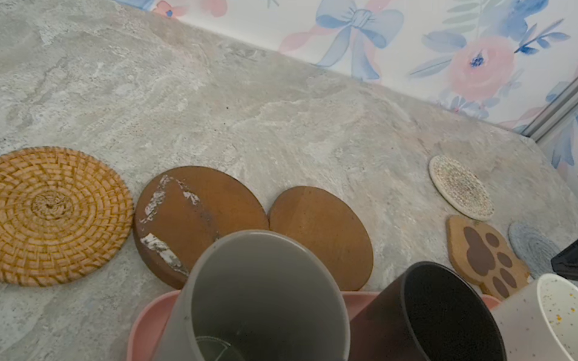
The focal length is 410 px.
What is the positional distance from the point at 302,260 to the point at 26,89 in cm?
28.7

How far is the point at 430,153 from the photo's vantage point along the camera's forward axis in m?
0.589

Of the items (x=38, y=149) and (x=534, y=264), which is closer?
(x=38, y=149)

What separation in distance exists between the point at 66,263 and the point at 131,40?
26.1cm

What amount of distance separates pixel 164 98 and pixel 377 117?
1.011 ft

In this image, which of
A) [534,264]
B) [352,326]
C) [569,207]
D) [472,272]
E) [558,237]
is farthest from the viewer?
[569,207]

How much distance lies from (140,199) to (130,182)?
0.087ft

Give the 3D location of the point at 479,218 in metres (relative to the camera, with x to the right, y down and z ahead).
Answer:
(0.251, 0.046, 0.529)

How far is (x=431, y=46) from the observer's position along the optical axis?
0.656 metres

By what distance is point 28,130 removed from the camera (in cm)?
32.8

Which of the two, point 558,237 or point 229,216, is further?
point 558,237

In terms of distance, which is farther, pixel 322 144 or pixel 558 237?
pixel 558 237

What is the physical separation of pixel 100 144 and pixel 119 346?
0.159m

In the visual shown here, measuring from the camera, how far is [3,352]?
238 millimetres

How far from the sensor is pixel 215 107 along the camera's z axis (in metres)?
0.440

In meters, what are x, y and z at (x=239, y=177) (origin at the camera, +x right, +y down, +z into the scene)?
(-0.047, -0.004, 0.394)

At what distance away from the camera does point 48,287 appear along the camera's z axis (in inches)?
10.51

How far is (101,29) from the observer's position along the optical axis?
0.437 metres

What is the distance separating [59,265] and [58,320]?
32 millimetres

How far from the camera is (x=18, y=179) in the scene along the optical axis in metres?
0.293

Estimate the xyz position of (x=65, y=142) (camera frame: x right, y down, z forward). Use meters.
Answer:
(-0.178, -0.030, 0.335)

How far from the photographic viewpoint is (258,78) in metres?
0.513

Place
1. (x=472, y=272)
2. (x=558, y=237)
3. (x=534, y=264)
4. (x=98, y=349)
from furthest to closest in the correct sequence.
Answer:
(x=558, y=237) → (x=534, y=264) → (x=472, y=272) → (x=98, y=349)
